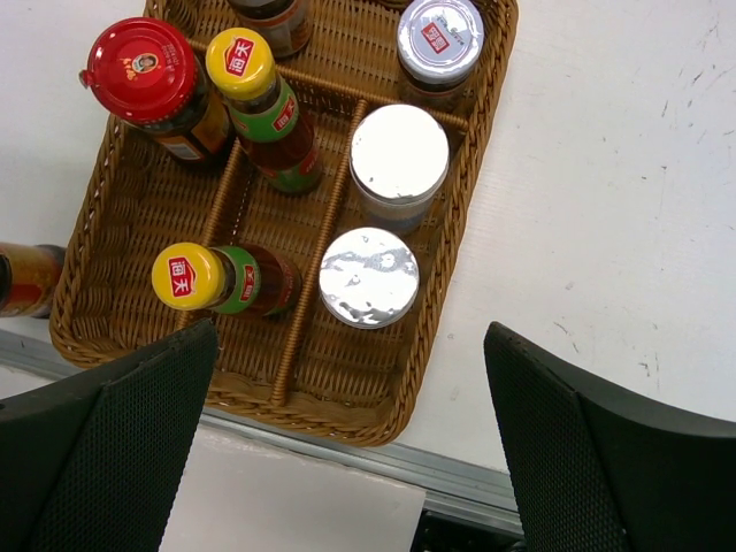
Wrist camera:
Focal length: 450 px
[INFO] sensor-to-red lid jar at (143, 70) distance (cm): 27.3
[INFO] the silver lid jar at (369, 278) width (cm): 5.6
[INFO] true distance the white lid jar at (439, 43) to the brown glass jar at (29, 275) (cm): 34.6
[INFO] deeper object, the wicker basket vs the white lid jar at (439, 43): wicker basket
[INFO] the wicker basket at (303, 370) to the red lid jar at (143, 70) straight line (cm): 25.7
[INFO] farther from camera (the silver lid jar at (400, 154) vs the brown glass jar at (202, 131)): brown glass jar
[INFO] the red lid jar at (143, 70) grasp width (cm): 5.8
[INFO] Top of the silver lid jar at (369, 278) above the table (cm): 15.9
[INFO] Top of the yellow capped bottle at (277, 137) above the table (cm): 19.6
